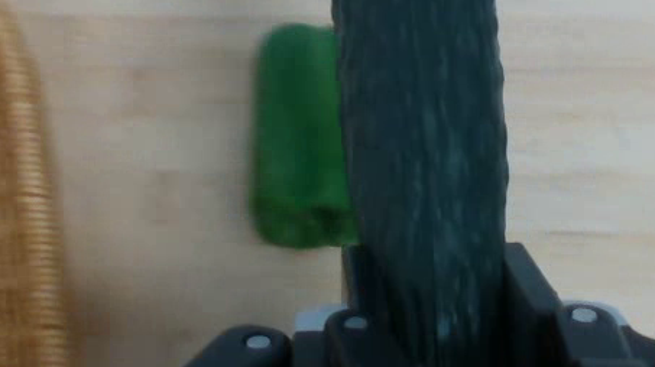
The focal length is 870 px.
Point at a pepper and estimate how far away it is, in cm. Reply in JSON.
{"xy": [298, 139], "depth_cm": 30.3}
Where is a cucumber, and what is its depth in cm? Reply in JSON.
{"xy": [418, 110], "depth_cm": 17.5}
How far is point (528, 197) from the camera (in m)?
0.349
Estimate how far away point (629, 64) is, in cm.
36.4
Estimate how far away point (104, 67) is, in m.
0.382
